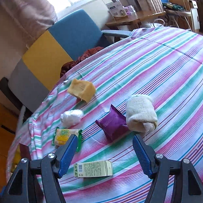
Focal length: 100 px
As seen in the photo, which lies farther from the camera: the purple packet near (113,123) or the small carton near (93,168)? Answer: the purple packet
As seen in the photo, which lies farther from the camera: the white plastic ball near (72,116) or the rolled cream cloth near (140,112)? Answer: the white plastic ball
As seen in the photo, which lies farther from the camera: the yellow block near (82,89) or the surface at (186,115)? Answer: the yellow block near (82,89)
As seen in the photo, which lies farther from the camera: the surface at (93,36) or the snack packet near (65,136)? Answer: the surface at (93,36)
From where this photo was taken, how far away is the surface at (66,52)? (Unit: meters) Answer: 0.794 meters
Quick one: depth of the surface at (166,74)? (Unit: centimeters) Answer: 22.0 centimeters
